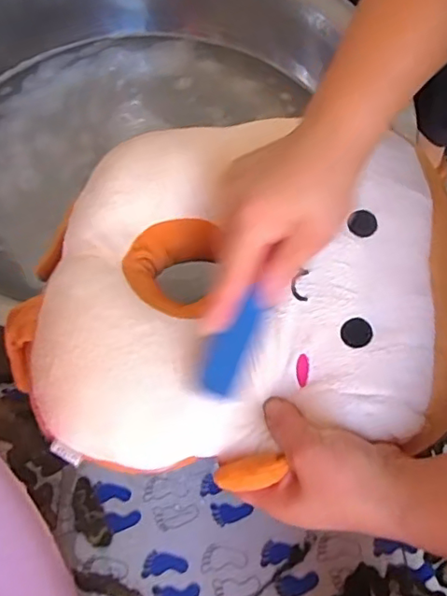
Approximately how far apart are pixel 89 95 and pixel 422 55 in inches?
19.81

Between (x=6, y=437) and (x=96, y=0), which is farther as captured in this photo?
(x=96, y=0)

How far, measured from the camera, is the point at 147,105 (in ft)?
2.259

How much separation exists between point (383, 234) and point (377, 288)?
0.036 m

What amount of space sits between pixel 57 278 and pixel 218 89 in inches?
16.51

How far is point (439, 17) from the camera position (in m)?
0.291

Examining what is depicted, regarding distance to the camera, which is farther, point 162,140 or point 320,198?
point 162,140

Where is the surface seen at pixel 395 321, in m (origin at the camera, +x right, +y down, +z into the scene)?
(0.109, 0.015, 0.340)

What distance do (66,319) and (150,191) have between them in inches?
4.45

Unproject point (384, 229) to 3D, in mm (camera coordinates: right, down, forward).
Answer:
(106, -46, 351)

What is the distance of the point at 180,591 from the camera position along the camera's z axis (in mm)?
469

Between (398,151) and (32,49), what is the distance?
566 millimetres

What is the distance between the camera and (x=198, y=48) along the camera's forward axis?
0.749 meters

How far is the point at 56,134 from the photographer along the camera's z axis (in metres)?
0.658

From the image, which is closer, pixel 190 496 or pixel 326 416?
pixel 326 416

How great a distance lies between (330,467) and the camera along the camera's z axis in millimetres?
305

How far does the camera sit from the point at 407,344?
33.7 centimetres

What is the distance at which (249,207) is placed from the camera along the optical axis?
0.304 m

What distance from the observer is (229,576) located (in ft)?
1.556

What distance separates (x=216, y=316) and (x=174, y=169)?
137 mm

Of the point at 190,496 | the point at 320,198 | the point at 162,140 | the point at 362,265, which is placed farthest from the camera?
the point at 190,496

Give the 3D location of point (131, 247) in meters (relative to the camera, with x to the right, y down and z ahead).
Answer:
(-0.068, -0.038, 0.403)

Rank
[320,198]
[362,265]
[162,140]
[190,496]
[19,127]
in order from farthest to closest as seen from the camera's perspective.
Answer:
[19,127]
[190,496]
[162,140]
[362,265]
[320,198]
